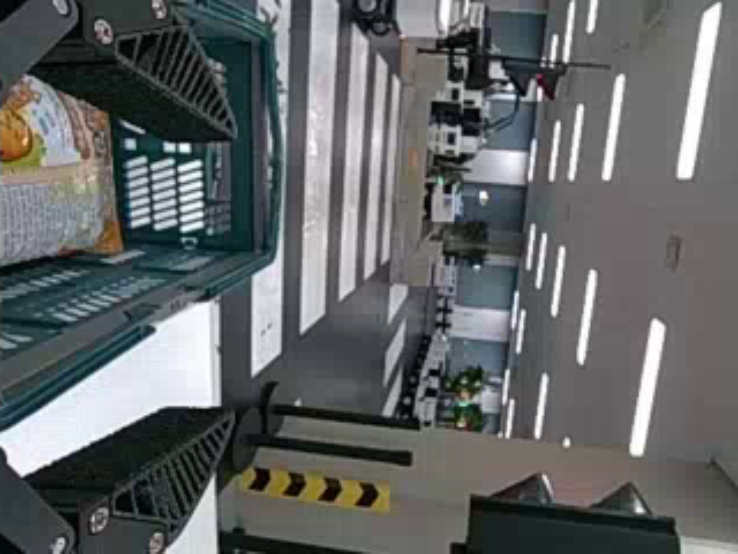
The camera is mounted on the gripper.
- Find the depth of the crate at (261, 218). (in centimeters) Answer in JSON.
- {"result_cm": 46}
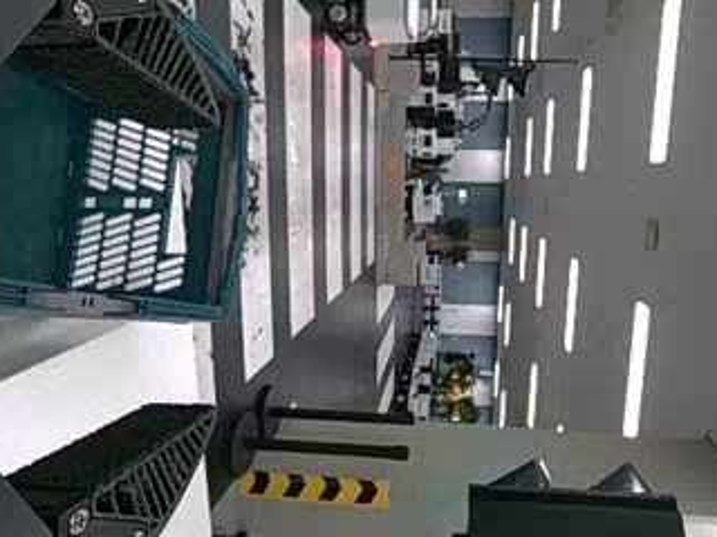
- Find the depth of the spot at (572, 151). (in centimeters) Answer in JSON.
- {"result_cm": 648}
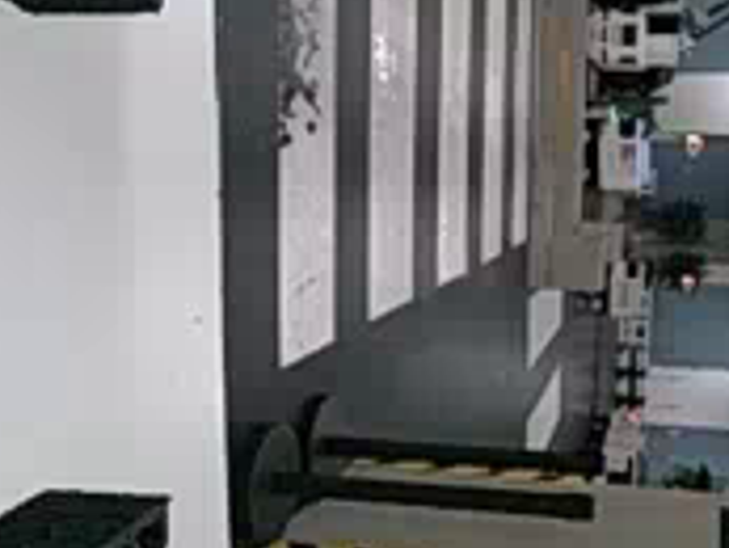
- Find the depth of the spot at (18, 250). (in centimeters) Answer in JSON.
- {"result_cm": 49}
